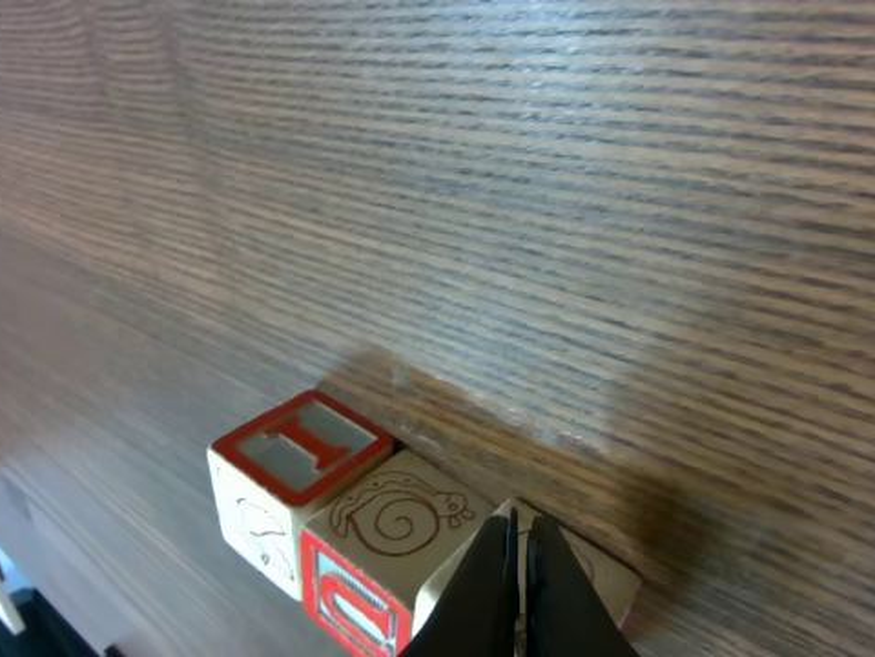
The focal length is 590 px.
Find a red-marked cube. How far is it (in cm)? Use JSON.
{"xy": [298, 455], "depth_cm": 12.9}
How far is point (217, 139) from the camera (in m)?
0.14
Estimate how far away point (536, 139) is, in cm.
9.1
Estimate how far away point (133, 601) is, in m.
0.34
